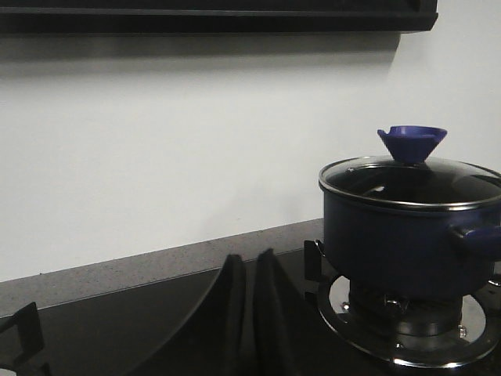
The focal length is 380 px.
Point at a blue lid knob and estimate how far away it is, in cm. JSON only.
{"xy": [409, 144], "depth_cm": 35.8}
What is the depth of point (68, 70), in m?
0.50
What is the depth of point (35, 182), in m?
0.52
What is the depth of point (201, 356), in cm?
6.0
